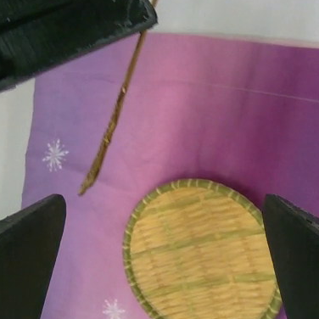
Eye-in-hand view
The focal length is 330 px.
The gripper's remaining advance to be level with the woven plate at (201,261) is 2.4 inches.
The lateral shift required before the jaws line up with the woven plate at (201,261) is 1.4 inches to the right.
